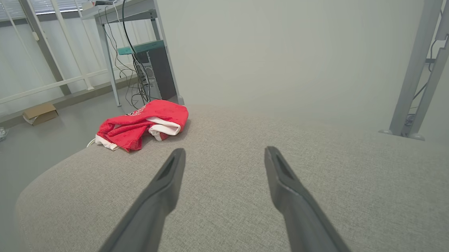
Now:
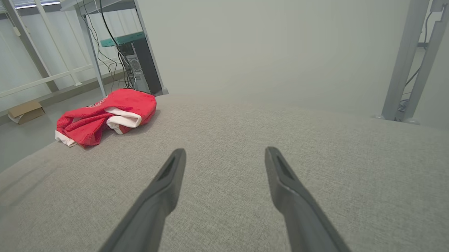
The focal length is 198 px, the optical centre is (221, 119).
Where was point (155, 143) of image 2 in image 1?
[194, 150]
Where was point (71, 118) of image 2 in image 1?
[113, 125]
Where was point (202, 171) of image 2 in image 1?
[243, 175]
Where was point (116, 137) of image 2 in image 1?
[156, 143]
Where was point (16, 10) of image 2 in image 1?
[35, 16]
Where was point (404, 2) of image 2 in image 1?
[411, 30]
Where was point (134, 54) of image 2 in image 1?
[148, 62]
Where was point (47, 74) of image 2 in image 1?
[61, 78]
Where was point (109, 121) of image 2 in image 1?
[151, 129]
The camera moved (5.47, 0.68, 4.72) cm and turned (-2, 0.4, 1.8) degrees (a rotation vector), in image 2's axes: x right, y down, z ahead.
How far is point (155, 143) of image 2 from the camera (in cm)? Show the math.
Match in image 1: (194, 150)
Lens distortion: small
Without the rotation = (194, 150) rotated by (2, -0.4, -1.8) degrees = (194, 144)
Disparity in x = 194 − 155 = 39 px
Pixels from centre = 194 − 221 = -27 px
Depth = (focal length × move right − pixels from centre × move ahead) / disparity = (198 × 5.47 − (-27) × 4.72) / 39 = (1083.06 − (-127.44)) / 39 = 1210.5 / 39 = 31.0 cm
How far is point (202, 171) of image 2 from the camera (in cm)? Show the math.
Match in image 1: (243, 175)
Lens distortion: small
Without the rotation = (243, 175) rotated by (2, -0.4, -1.8) degrees = (243, 167)
Disparity in x = 243 − 202 = 41 px
Pixels from centre = 243 − 221 = 22 px
Depth = (focal length × move right − pixels from centre × move ahead) / disparity = (198 × 5.47 − 22 × 4.72) / 41 = (1083.06 − 103.84) / 41 = 979.22 / 41 = 23.9 cm
